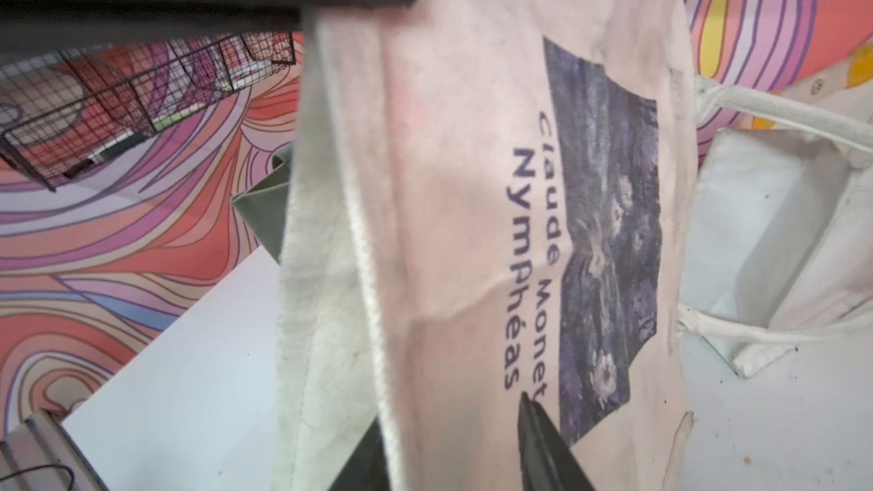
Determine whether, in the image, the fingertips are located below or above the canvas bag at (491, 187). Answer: Below
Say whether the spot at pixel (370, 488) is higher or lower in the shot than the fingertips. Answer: Lower
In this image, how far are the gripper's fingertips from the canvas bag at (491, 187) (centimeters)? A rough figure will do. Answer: 6 centimeters
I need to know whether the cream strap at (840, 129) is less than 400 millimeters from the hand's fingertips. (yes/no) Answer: Yes
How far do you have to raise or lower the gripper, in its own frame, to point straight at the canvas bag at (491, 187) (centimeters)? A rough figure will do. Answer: Up 6 centimeters
